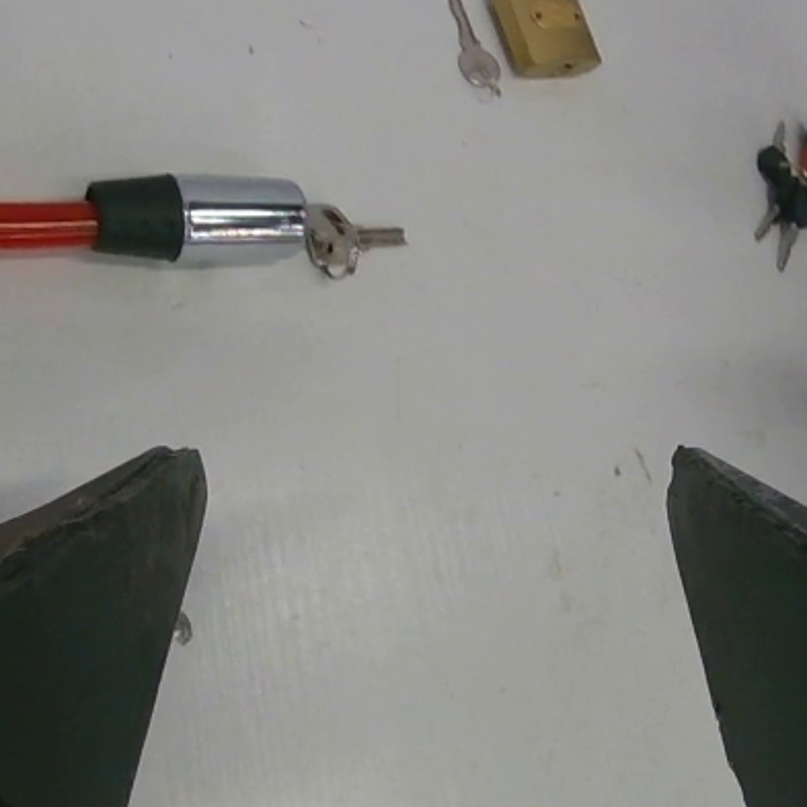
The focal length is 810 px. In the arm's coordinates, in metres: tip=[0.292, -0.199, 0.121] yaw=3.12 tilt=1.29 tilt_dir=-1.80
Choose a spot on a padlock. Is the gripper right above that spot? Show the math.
Padlock: pixel (536, 9)
Going straight down, the gripper lands at: (220, 530)
Error right in the picture: about 0.107 m
Error up in the picture: about 0.228 m
Picture right, in the arm's axes = (cos(yaw), sin(yaw)) = (cos(3.12), sin(3.12)) = (-1.000, 0.022)
Picture up, in the arm's axes = (-sin(yaw), cos(yaw)) = (-0.022, -1.000)
Move = error right * picture right + error up * picture up = 0.107 * (-1.000, 0.022) + 0.228 * (-0.022, -1.000) = (-0.112, -0.226) m
Goal = tip + move = (0.292, -0.199) + (-0.112, -0.226) = (0.180, -0.425) m
Distance to move = sqrt((-0.112)^2 + (-0.226)^2) = 0.252 m
Lined up (within 0.02 m)? 0.252 >= 0.02, so no
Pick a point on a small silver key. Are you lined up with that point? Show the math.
Small silver key: pixel (481, 70)
Going straight down, the gripper lands at: (220, 530)
Error right in the picture: about 0.089 m
Error up in the picture: about 0.197 m
Picture right, in the arm's axes = (cos(yaw), sin(yaw)) = (cos(3.12), sin(3.12)) = (-1.000, 0.022)
Picture up, in the arm's axes = (-sin(yaw), cos(yaw)) = (-0.022, -1.000)
Move = error right * picture right + error up * picture up = 0.089 * (-1.000, 0.022) + 0.197 * (-0.022, -1.000) = (-0.093, -0.195) m
Goal = tip + move = (0.292, -0.199) + (-0.093, -0.195) = (0.199, -0.394) m
Distance to move = sqrt((-0.093)^2 + (-0.195)^2) = 0.216 m
Lined up (within 0.02 m)? 0.216 >= 0.02, so no
